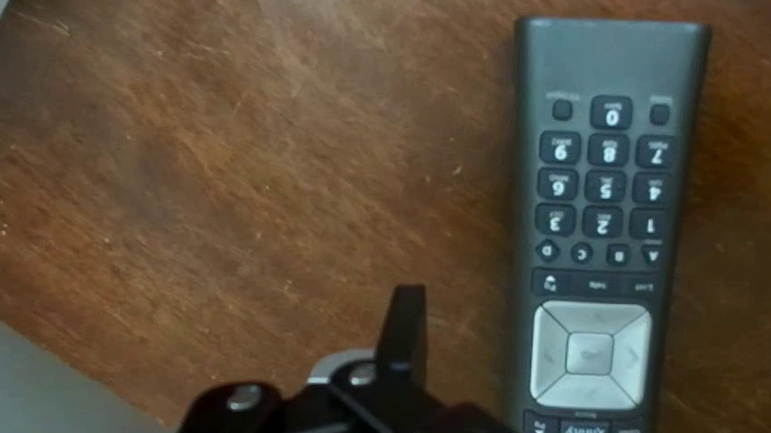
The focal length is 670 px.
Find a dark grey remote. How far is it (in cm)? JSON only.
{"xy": [610, 71], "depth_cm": 17.7}
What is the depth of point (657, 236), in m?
0.187
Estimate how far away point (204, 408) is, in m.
0.105
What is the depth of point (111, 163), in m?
0.209
